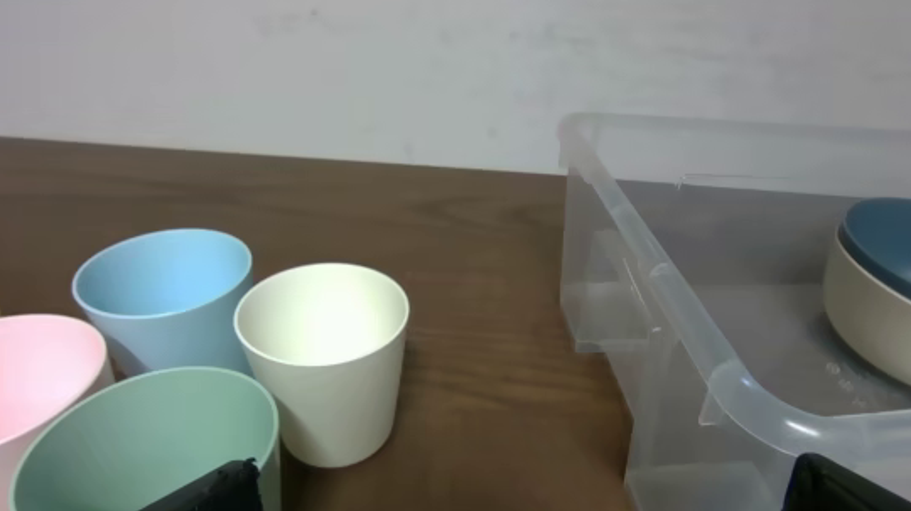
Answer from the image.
Question: With the camera turning rightward, would whatever is at the centre of the current view leave the shot earlier or later than the green cup @ <139, 452>?
Answer: later

Question: To centre the green cup @ <139, 452> by trimming the frame, which side should I trim, left or right?
Answer: right

Question: In a mirrored, selfie-style preview of this shot, which way from the blue cup @ <162, 292> is the pink cup @ <19, 393>: right or left?
Answer: right

Question: If the robot pushed the pink cup @ <19, 393> sideways toward the blue cup @ <162, 292>, would it push to the left or right, as seen by the camera?
Answer: right

